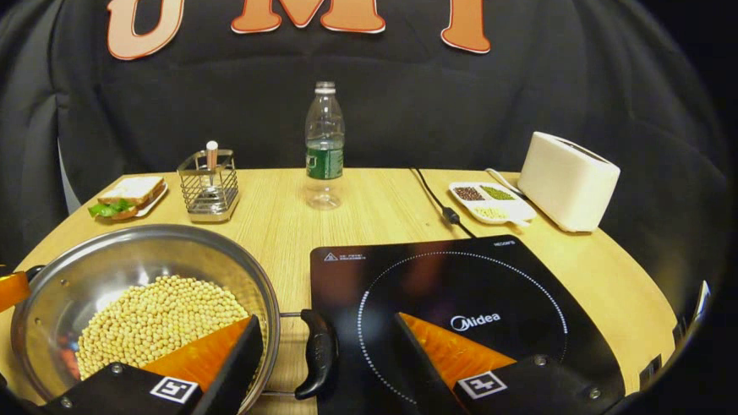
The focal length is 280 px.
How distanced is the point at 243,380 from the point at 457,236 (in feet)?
1.276

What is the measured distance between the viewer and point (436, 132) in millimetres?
718

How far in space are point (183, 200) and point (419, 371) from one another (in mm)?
516

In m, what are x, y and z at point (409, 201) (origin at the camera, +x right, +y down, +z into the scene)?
(0.080, -0.013, 0.523)

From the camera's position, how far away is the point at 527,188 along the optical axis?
55.9cm

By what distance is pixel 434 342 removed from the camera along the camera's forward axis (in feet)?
0.388

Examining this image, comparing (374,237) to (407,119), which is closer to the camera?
(374,237)

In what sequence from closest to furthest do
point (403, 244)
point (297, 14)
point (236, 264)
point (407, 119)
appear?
point (236, 264)
point (403, 244)
point (297, 14)
point (407, 119)

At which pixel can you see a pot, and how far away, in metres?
(143, 300), 0.200 metres

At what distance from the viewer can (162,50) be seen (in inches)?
15.71

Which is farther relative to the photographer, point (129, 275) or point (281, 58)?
point (281, 58)

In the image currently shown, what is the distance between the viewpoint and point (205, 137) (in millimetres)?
565

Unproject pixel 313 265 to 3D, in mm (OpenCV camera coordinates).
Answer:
(-55, 68, 265)

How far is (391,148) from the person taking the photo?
2.355 ft

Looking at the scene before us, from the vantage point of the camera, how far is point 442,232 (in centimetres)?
42.9

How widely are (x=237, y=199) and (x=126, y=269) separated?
26.2cm

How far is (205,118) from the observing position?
539mm

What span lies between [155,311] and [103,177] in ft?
1.977
